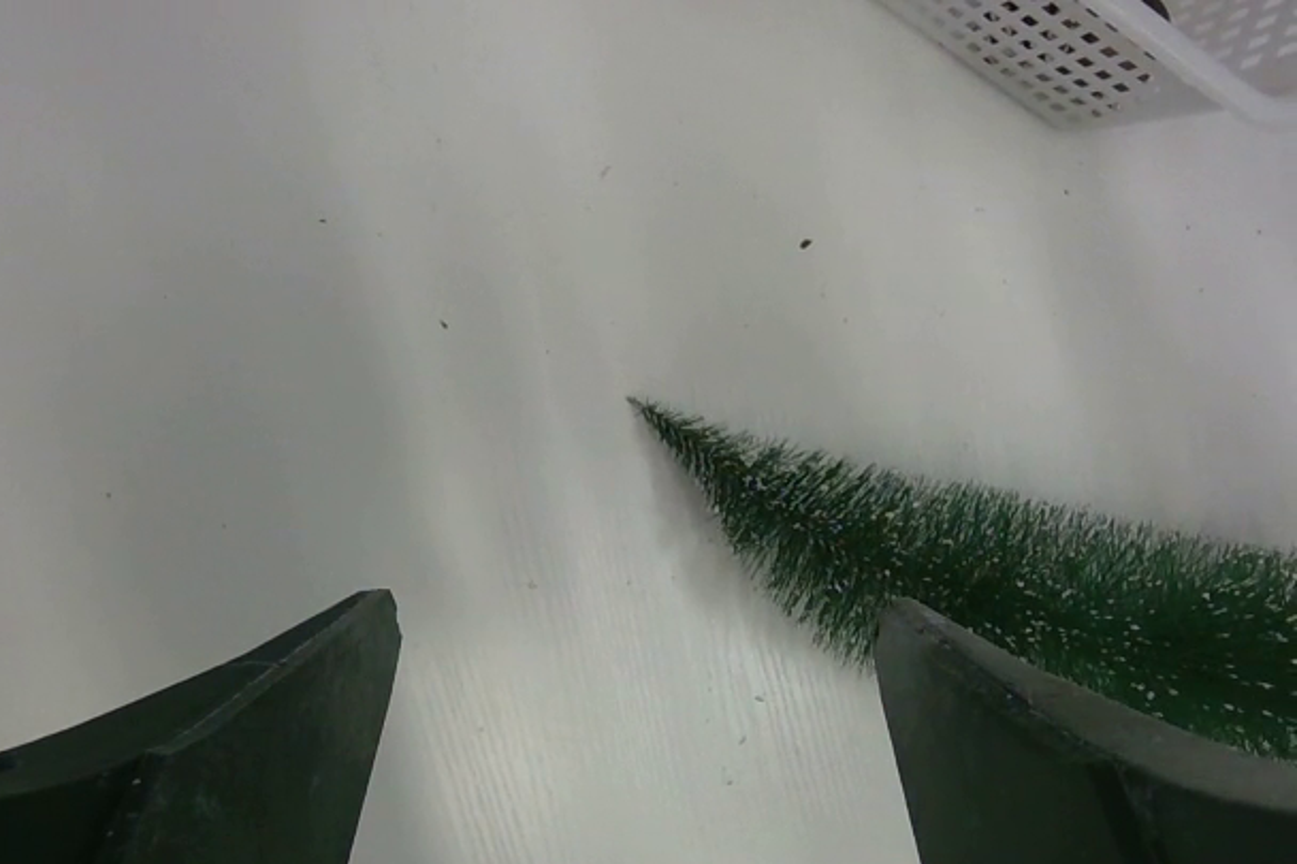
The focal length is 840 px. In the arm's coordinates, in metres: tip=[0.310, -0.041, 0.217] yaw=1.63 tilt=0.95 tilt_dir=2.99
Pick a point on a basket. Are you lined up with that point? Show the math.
Basket: at (1106, 62)
Where the gripper would land if it went straight down: (499, 585)
Gap right in the picture ≈ 0.241 m
Gap up in the picture ≈ 0.218 m
Picture right, in the arm's axes = (cos(yaw), sin(yaw)) = (cos(1.63), sin(1.63)) = (-0.059, 0.998)
Picture up, in the arm's axes = (-sin(yaw), cos(yaw)) = (-0.998, -0.059)
Move = gap right × picture right + gap up × picture up = 0.241 × (-0.059, 0.998) + 0.218 × (-0.998, -0.059) = (-0.232, 0.228) m
Target = tip + move = (0.310, -0.041) + (-0.232, 0.228) = (0.078, 0.187) m
Length of the move = √((-0.232)² + 0.228²) = 0.325 m
Lined up (within 0.02 m)? 0.325 ≥ 0.02, so no
